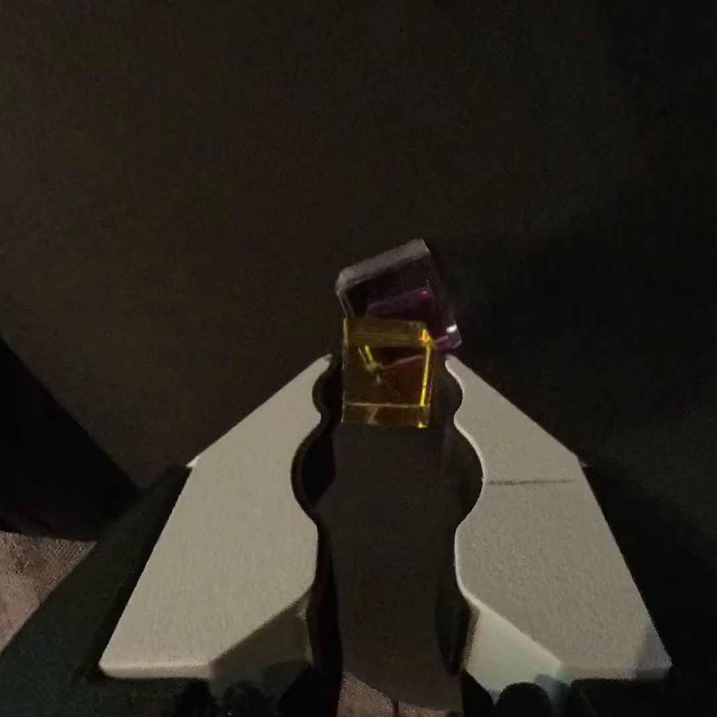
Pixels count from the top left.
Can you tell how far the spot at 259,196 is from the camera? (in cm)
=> 22.8 centimeters.
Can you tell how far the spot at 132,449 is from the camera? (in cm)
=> 29.2 centimeters.
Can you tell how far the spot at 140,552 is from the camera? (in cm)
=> 7.8 centimeters.
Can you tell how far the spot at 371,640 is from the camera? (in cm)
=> 31.6 centimeters.
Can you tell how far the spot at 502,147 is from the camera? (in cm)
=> 21.4 centimeters.
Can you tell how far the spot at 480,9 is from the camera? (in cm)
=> 19.9 centimeters.
